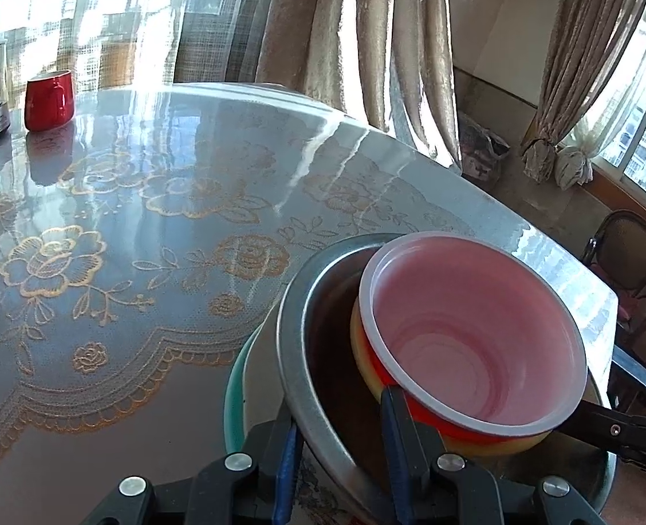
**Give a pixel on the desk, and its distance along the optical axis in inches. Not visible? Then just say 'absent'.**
x=58, y=360, 5.9 inches

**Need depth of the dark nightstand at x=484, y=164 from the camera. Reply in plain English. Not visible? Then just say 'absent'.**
absent

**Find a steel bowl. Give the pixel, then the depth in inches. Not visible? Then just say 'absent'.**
x=321, y=360, 5.3 inches

